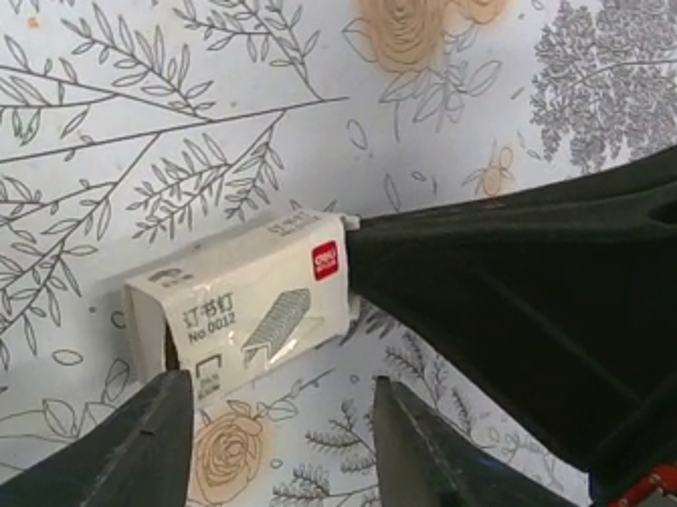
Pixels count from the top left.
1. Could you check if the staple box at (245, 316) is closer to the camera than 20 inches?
yes
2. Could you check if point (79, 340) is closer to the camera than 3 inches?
no
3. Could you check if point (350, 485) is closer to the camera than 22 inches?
yes
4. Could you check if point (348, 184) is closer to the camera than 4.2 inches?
no
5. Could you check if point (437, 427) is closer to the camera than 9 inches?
yes
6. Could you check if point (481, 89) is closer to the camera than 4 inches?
no
